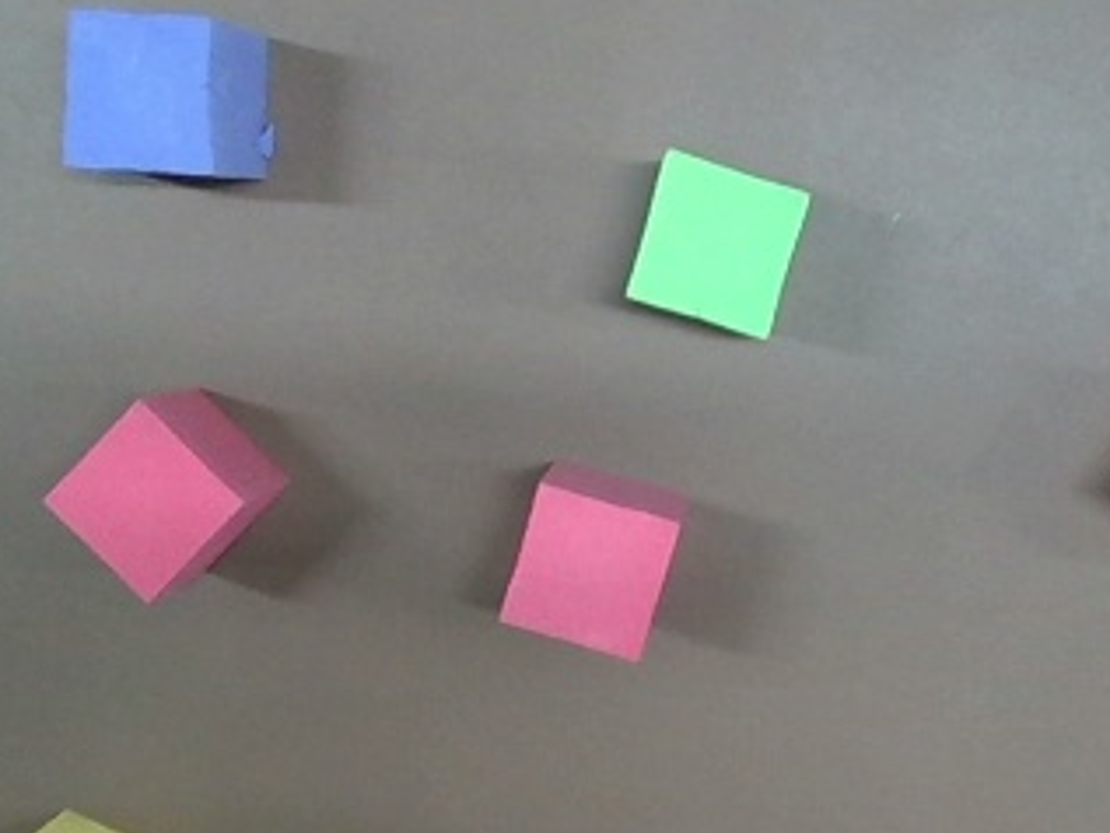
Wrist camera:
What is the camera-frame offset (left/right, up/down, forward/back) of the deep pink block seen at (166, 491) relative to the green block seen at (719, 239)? 22.3 centimeters to the left, then 9.8 centimeters down, then 1.9 centimeters forward.
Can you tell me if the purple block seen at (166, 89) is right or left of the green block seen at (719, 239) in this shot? Left.
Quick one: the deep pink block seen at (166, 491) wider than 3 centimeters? Yes.
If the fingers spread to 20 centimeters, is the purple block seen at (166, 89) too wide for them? No.
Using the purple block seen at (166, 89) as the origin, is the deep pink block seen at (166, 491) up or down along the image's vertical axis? Down.
